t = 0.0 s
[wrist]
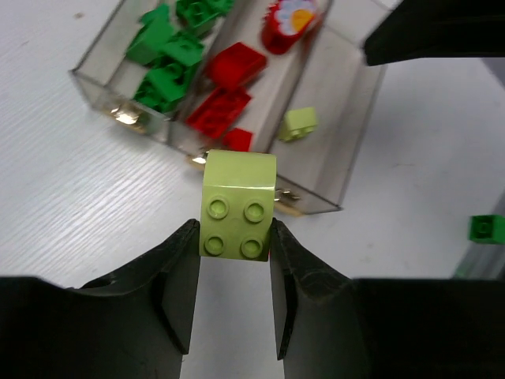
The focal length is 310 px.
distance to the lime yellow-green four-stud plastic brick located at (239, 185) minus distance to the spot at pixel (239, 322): -0.155 metres
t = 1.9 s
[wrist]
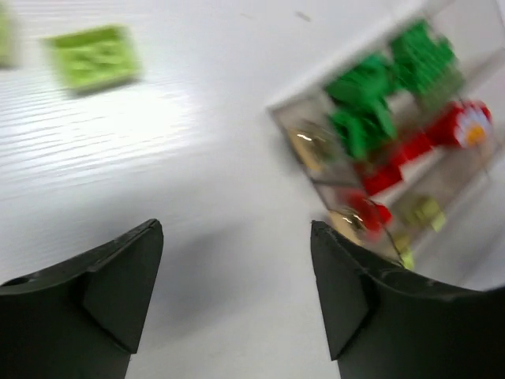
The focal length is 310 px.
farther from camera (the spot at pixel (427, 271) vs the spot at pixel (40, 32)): the spot at pixel (427, 271)
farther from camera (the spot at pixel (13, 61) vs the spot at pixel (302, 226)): the spot at pixel (302, 226)
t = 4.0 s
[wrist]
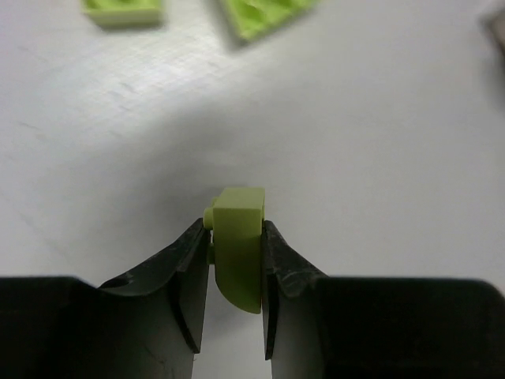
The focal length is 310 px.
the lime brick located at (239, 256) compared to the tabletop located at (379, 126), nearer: the lime brick
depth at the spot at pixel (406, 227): 0.217 metres
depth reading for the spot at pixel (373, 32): 0.178 metres
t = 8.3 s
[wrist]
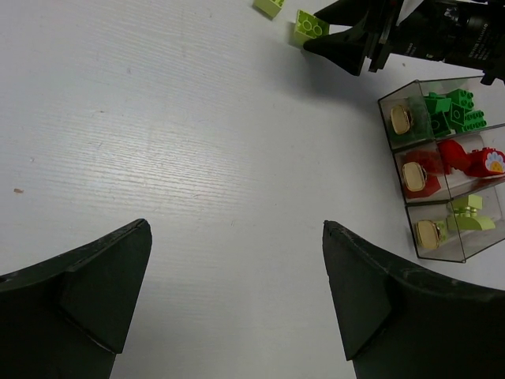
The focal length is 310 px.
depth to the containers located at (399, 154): 0.434 metres
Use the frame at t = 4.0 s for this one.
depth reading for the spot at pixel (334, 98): 0.183 metres
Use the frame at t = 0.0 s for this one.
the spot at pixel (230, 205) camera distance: 0.138 metres
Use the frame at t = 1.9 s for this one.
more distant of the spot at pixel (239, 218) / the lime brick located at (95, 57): the spot at pixel (239, 218)
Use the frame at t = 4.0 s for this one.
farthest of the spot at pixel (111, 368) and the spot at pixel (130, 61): the spot at pixel (130, 61)
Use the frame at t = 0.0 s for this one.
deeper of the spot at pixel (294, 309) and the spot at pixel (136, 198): the spot at pixel (136, 198)
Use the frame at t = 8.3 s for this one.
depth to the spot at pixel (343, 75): 0.426 metres
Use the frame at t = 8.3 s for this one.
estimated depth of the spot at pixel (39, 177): 0.273 metres
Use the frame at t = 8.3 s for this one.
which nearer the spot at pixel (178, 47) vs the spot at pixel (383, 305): the spot at pixel (383, 305)
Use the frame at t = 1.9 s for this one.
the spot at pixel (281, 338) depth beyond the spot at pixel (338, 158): 0.066 metres
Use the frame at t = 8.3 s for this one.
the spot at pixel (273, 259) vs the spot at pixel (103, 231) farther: the spot at pixel (273, 259)
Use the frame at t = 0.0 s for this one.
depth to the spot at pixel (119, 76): 0.293 metres
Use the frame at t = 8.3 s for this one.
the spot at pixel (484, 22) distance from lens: 0.293 metres
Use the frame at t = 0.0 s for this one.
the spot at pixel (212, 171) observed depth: 0.143 metres
